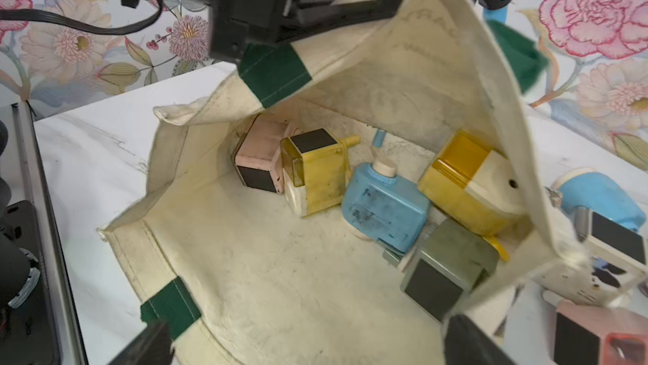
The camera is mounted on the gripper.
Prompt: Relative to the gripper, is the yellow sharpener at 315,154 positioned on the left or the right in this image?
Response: right

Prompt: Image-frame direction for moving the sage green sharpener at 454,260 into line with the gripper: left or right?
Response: left

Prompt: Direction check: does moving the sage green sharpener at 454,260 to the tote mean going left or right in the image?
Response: left

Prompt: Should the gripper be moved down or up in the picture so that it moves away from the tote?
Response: up

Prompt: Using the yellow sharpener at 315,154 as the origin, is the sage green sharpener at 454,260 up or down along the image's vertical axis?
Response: down

